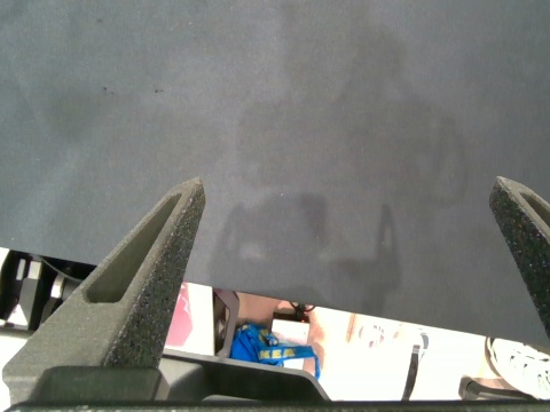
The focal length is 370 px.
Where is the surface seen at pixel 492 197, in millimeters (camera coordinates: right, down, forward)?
(73, -3, 118)

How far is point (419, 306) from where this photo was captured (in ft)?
0.862

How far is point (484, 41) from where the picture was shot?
0.828 feet

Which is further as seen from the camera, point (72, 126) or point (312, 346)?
point (312, 346)

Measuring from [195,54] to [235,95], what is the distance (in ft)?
0.123

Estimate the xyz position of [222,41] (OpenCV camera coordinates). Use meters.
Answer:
(-0.034, -0.110, 0.254)

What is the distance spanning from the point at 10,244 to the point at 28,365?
0.238 metres

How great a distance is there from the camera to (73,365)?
6.5 centimetres

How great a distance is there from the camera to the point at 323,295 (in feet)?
0.863

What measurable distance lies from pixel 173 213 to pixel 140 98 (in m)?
0.179

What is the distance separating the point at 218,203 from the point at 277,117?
7.2 centimetres

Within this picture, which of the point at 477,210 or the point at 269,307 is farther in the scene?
the point at 269,307

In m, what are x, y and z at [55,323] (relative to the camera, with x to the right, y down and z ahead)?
(-0.041, 0.022, 0.074)

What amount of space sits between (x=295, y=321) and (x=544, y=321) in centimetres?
94.8

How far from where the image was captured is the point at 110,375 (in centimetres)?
6.3

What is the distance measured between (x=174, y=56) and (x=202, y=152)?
0.066 meters

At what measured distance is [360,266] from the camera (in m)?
0.262

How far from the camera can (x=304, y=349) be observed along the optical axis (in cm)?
97.1

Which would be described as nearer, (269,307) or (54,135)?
(54,135)

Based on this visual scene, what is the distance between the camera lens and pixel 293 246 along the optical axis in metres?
0.262

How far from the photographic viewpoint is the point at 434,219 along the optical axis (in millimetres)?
260
